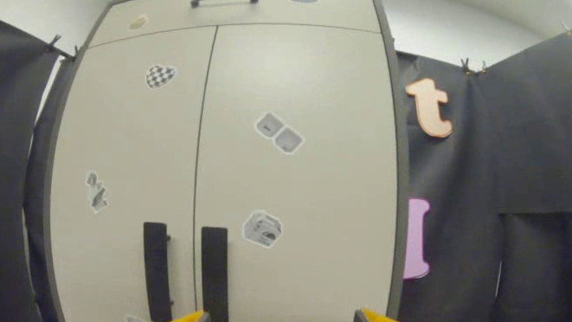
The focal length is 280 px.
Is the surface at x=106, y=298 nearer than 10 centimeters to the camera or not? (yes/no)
no
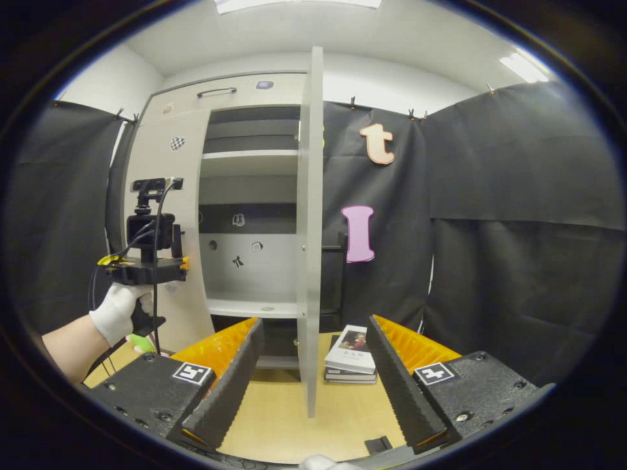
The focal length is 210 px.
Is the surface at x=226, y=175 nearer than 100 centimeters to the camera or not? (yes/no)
yes
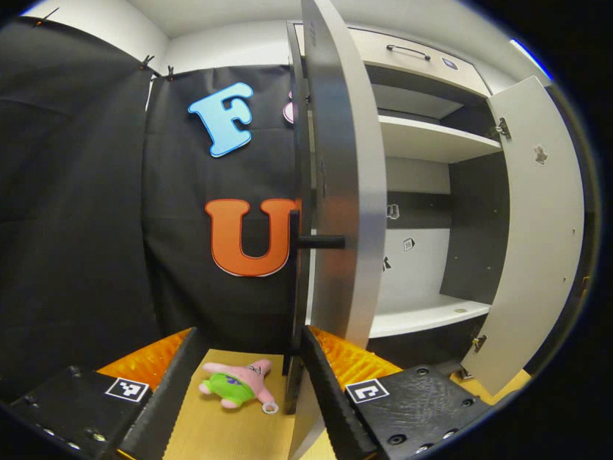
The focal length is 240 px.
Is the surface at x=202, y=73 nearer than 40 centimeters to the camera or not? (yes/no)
no
